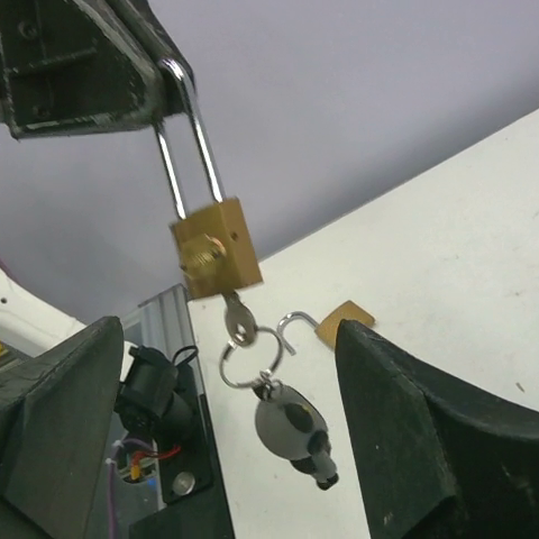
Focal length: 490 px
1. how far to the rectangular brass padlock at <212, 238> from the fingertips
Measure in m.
0.029 m
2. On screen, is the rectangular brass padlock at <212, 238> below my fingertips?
no
